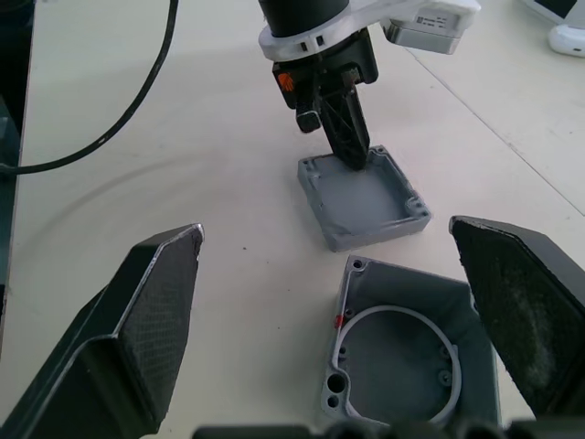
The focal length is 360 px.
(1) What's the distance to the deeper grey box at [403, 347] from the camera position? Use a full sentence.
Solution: The camera's distance to the deeper grey box at [403, 347] comes out to 0.193 m.
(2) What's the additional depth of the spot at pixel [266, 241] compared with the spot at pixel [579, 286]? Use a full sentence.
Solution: Taking the spot at pixel [579, 286] as the reference, the spot at pixel [266, 241] is farther away by 0.175 m.
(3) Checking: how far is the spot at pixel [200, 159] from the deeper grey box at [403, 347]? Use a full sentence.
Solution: The distance from the spot at pixel [200, 159] to the deeper grey box at [403, 347] is 0.196 m.
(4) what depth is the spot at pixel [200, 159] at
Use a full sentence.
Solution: In camera coordinates, the spot at pixel [200, 159] has a depth of 0.282 m.
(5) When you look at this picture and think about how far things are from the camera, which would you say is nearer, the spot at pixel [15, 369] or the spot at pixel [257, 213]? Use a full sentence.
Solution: Comparing the spot at pixel [15, 369] and the spot at pixel [257, 213], the smaller distance from the camera belongs to the spot at pixel [15, 369].
